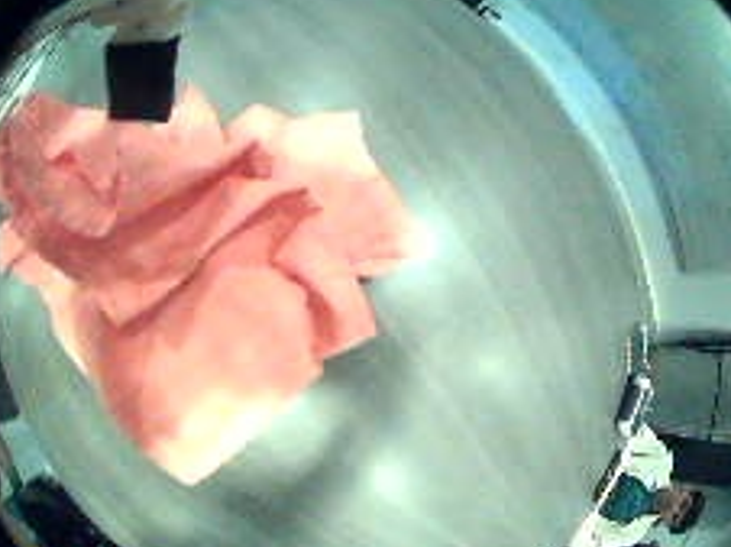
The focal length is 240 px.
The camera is 209 millimetres above the table.
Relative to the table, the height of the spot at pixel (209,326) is 39 millimetres.
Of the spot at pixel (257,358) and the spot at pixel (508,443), the spot at pixel (257,358) is higher.
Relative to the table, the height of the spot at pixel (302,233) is 52 millimetres.
